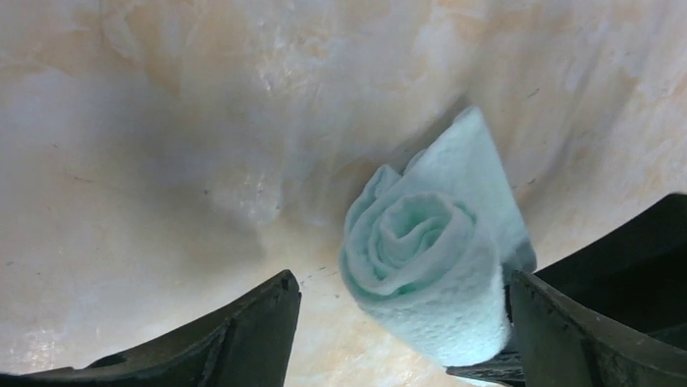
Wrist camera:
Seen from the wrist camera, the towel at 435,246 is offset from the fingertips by 11 millimetres to the right.
